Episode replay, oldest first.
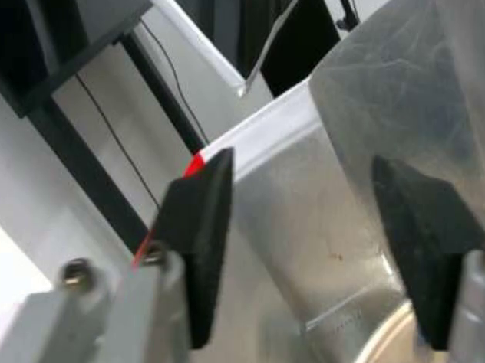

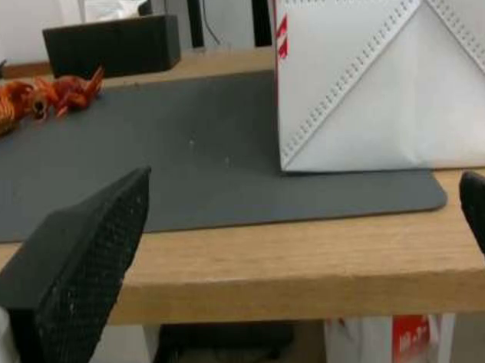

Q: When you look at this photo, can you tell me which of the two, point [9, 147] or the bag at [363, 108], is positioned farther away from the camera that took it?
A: Point [9, 147]
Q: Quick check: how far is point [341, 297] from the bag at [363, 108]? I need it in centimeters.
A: 11.3cm
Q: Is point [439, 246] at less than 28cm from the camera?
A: Yes
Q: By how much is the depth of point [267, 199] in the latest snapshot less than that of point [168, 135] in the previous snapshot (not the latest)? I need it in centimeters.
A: 98.2cm
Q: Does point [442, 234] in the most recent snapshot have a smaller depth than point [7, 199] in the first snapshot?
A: Yes
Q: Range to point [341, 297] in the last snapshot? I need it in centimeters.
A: 19.4cm
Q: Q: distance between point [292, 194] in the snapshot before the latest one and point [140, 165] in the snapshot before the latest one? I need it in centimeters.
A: 82.2cm
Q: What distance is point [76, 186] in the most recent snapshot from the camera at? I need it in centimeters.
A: 32.8cm
